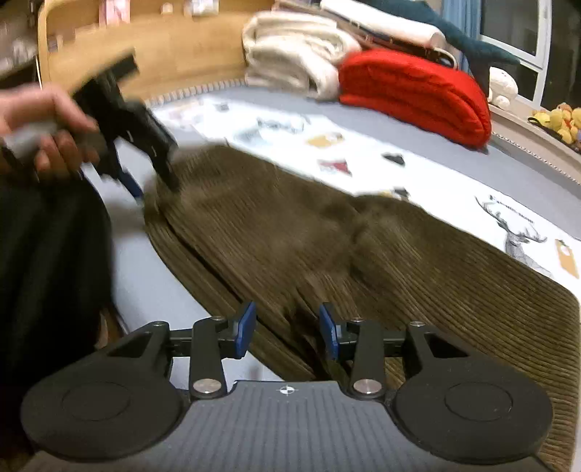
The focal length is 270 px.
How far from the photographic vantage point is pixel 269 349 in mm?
208

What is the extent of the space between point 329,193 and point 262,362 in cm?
22.3

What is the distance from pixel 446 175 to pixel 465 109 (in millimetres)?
364

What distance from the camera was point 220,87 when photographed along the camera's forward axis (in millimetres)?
1156

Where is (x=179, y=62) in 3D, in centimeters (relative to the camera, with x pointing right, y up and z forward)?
(-47.7, 80.3, 94.1)

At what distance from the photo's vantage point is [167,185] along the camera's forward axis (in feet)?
1.047

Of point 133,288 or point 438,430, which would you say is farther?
point 133,288

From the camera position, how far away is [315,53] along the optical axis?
0.905 metres

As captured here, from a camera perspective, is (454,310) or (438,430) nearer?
(438,430)

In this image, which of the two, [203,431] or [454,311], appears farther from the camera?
[454,311]

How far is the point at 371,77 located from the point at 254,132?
0.523 meters

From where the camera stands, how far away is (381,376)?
61 millimetres

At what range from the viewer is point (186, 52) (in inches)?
36.70

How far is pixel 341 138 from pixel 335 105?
401 mm

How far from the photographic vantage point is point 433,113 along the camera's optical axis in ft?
2.422

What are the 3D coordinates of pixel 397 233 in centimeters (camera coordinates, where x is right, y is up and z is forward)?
(10.9, 1.1, 25.6)

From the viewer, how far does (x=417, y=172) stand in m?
0.509

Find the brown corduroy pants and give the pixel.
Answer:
(327, 247)
